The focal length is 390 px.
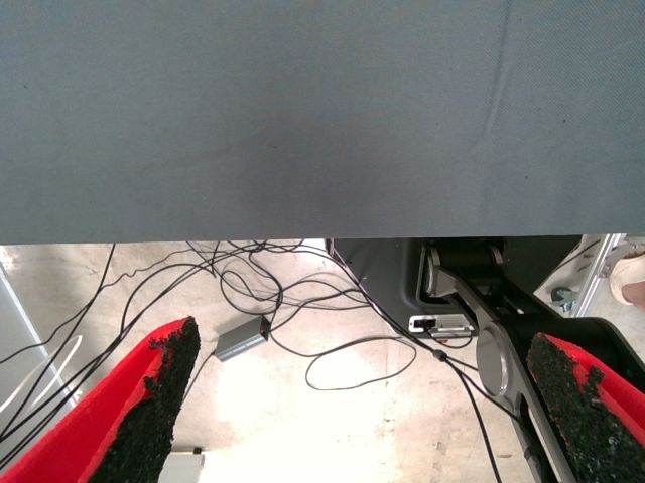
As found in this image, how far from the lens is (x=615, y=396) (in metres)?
0.07

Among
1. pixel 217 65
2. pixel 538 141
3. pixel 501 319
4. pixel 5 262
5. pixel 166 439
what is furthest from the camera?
pixel 5 262

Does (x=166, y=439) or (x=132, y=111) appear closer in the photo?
(x=166, y=439)

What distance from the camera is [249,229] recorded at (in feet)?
0.85

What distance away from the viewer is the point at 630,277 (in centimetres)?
123.6

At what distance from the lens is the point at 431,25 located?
201mm

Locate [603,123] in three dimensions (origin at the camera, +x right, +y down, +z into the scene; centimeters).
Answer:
(16.2, -7.2, 23.0)

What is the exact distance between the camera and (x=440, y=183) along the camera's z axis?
24.7 cm

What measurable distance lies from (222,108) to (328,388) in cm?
154.4

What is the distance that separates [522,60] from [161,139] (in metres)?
0.21

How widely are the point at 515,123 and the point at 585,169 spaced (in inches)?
2.34

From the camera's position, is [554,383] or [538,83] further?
[538,83]

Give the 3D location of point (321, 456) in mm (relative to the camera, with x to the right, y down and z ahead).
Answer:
(-35, 1010, 1860)

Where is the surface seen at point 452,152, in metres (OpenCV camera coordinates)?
(0.074, -0.056, 0.237)

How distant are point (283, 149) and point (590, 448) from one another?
0.20 m

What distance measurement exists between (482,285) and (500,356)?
1.037 feet

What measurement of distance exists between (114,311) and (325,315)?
29.42 inches

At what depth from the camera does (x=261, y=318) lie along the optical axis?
1.39m

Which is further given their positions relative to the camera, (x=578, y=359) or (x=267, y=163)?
(x=267, y=163)

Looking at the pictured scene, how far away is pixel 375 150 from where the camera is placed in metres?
0.23

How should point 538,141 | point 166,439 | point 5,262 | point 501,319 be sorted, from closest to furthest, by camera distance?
point 166,439, point 538,141, point 501,319, point 5,262

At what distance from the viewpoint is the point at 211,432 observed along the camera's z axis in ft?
5.74

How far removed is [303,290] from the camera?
4.416ft
